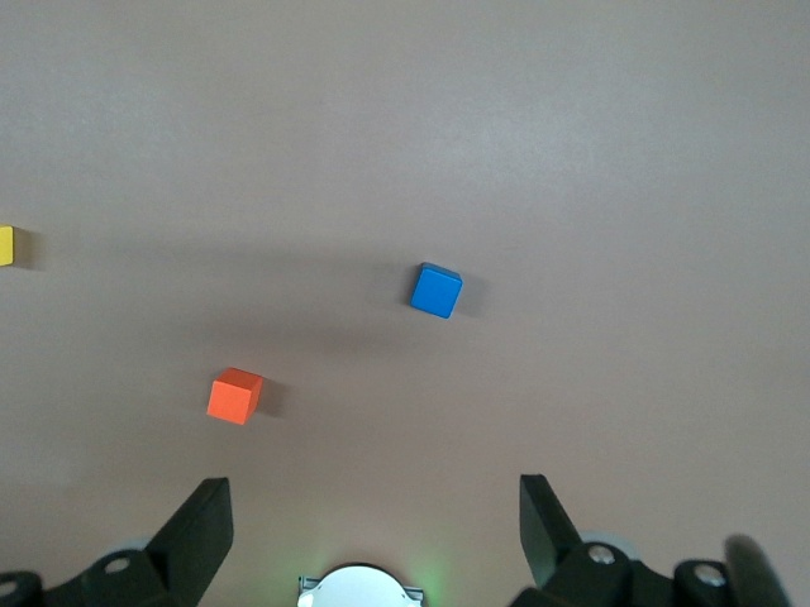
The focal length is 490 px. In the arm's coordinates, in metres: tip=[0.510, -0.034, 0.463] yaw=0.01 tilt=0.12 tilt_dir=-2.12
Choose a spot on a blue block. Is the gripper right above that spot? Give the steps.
Blue block: at (437, 290)
Where the gripper would land: (418, 277)
Offset right in the picture ≈ 0.022 m
Offset up in the picture ≈ -0.015 m
Picture right, in the arm's axes = (cos(yaw), sin(yaw)) = (cos(0.01), sin(0.01)) = (1.000, 0.010)
Picture up, in the arm's axes = (-sin(yaw), cos(yaw)) = (-0.010, 1.000)
Move = offset right × picture right + offset up × picture up = 0.022 × (1.000, 0.010) + (-0.015) × (-0.010, 1.000) = (0.022, -0.015) m
New position = tip + move = (0.510, -0.034) + (0.022, -0.015) = (0.532, -0.049) m
Length of the move = √(0.022² + (-0.015)²) = 0.027 m
Lined up (within 0.02 m)? 0.027 ≥ 0.02, so no
